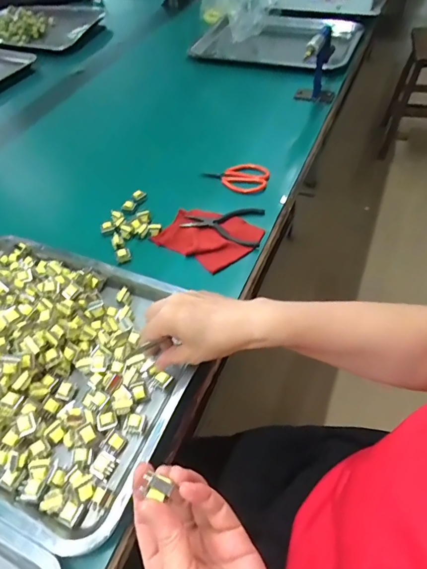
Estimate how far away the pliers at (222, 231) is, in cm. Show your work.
Opposite edges: (180, 226), (264, 210)
Actual span across the line of sight ~ 12.9 cm
Span in the image = sqrt((264 - 180)**2 + (226 - 210)**2) = 86 px
Focal length ~ 390 px
Depth = focal length * actual span / span in the image = 390 * 12.9 / 86 = 58.5 cm
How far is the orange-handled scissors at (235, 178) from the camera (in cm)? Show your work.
Opposite edges: (202, 176), (268, 170)
Actual span across the line of sight ~ 11.2 cm
Span in the image = sqrt((268 - 202)**2 + (176 - 170)**2) = 66 px
Depth = focal length * actual span / span in the image = 390 * 11.2 / 66 = 66.2 cm
